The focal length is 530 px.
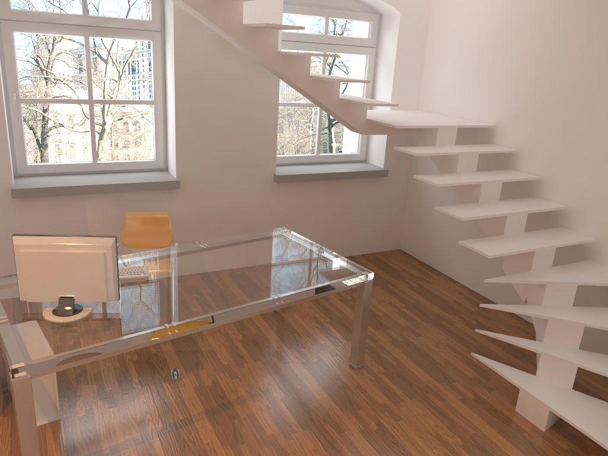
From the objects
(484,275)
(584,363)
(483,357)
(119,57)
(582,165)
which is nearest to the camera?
(584,363)

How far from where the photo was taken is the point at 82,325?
2.73 meters

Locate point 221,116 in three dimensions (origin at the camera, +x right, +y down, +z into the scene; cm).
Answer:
(-75, -102, 481)

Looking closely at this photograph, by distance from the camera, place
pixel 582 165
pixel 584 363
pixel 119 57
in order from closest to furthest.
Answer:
pixel 584 363 → pixel 582 165 → pixel 119 57

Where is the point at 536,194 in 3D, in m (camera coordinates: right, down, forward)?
(1.99, -0.29, 4.52)

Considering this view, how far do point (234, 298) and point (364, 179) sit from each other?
9.79 feet

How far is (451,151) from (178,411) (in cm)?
288

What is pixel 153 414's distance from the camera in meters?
3.23

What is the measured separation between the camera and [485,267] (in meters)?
5.11

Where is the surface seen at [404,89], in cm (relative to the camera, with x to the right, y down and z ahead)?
(107, -147, 562)

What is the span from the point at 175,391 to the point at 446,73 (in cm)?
397

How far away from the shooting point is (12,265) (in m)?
4.39

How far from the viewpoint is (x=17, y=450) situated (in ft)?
9.46

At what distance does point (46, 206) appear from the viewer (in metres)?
4.36

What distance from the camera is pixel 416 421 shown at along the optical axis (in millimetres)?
3318

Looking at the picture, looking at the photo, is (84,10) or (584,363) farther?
(84,10)

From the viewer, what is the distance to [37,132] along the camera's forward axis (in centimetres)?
604

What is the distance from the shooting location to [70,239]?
9.08ft

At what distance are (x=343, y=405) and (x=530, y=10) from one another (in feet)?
11.6

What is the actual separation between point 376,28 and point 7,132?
3704mm

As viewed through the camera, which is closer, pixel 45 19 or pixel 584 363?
pixel 584 363

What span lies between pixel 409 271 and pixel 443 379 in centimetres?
198

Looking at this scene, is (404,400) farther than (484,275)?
No
